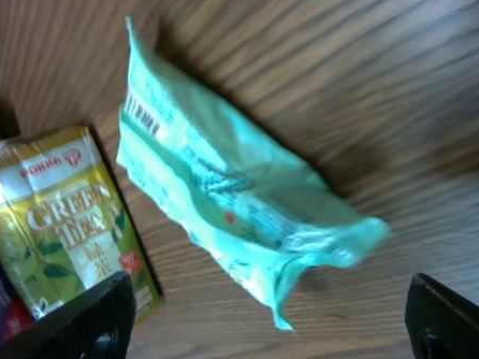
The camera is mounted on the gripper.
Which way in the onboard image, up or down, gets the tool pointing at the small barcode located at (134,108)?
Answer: up
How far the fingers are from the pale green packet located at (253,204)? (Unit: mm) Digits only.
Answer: 33
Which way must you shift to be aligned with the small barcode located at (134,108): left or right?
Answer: left
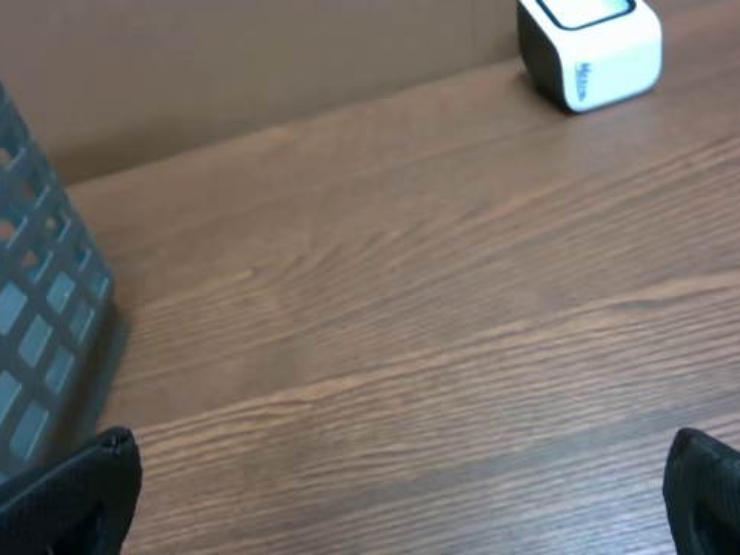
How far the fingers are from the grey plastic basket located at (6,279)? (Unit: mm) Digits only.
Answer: 231
